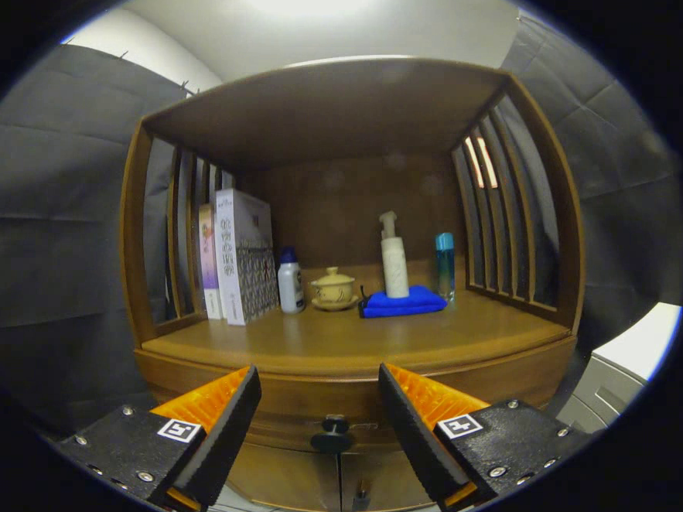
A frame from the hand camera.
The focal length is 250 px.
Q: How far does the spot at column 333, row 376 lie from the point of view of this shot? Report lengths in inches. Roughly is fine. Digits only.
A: 8
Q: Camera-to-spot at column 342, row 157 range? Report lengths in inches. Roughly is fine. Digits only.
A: 21
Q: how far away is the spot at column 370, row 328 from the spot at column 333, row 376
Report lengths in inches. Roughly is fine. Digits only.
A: 5
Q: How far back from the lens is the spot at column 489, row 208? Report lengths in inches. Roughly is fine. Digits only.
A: 15
